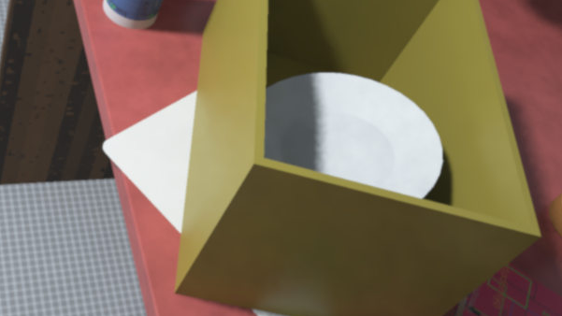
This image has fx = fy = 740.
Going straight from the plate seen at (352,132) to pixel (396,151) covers 5.1 cm.
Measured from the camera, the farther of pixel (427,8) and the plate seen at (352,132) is pixel (427,8).
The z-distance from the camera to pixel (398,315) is 74.9 cm.
